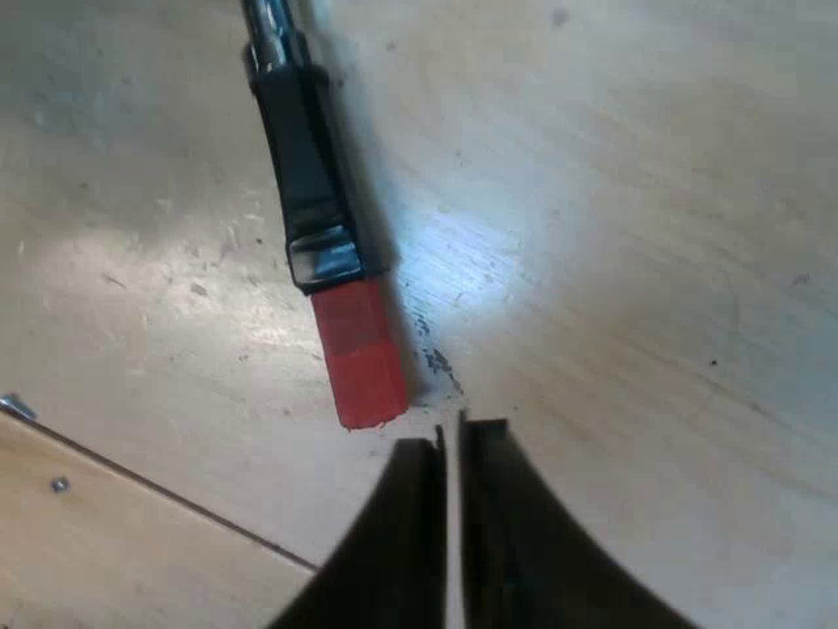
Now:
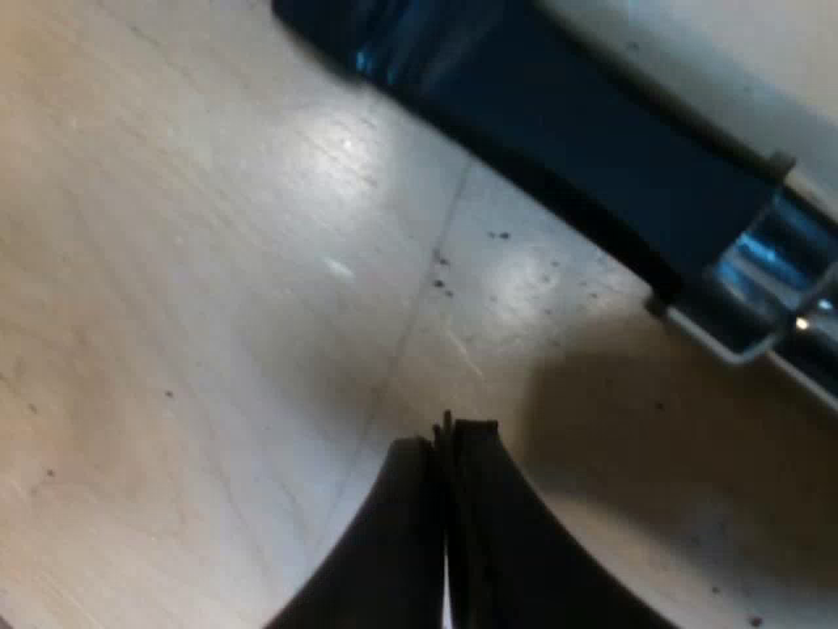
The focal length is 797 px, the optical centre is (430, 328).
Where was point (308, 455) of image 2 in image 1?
out of view
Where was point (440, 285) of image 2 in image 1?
out of view
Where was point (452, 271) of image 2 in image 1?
out of view
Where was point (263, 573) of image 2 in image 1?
out of view
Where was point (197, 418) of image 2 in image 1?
out of view
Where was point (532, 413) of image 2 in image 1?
out of view
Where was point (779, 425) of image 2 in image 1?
out of view
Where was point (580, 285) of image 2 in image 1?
out of view
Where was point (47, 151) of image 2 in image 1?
out of view
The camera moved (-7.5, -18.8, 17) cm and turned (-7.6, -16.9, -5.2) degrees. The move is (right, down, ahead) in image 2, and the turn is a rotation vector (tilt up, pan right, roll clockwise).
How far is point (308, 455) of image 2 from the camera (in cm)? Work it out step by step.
In image 1: out of view, so can't triangulate
Depth by eye ≈ 16.0 cm
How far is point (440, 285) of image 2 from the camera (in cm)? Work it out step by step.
In image 1: out of view, so can't triangulate
Depth by eye ≈ 13.9 cm
